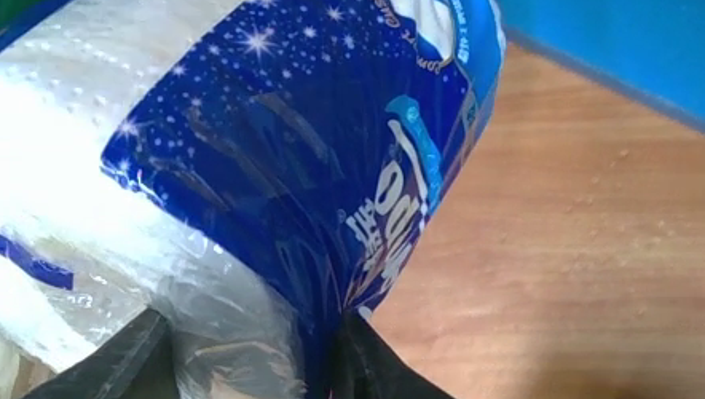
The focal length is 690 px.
**depth from camera for the point at <578, 369>**
0.243 m

**How far from the camera would you say the blue-and-white wrapped roll at pixel <252, 146> is?**
0.113 m

**Going by depth from the camera, is the point at <120, 305> the nearer one relative to the point at <415, 321>? (Y/N)**
Y

**Using depth, how far is the point at <150, 318> from the blue-and-white wrapped roll at pixel <252, 146>?**
0.038 m

**What's the camera's distance to the point at <388, 169>?**
0.132 m

**Let me know the depth of the point at <182, 53>.**
0.116 m

